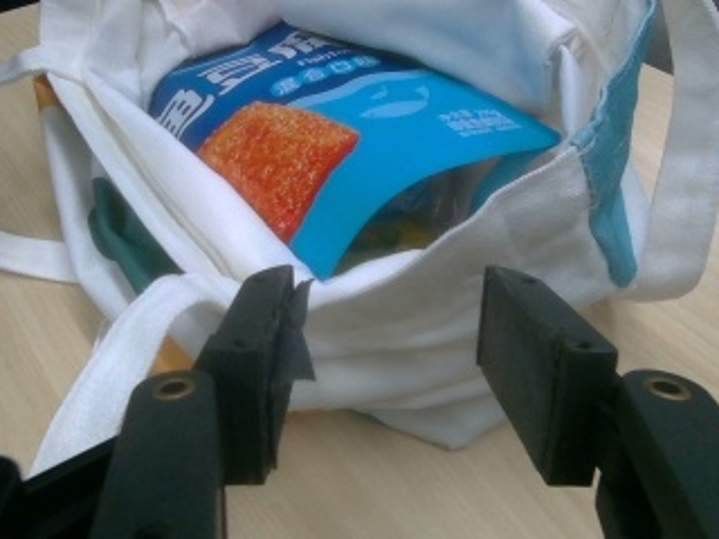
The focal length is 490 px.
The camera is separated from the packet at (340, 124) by 20.0 cm.
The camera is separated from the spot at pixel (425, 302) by 14.4 cm.
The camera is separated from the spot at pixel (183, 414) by 6.3 cm.
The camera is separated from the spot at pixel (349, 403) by 17.3 cm.
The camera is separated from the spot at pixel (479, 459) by 21.0 cm.
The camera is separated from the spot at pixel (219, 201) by 17.5 cm.
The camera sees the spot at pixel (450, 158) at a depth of 17.9 cm.
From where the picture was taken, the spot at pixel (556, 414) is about 7.4 cm away.
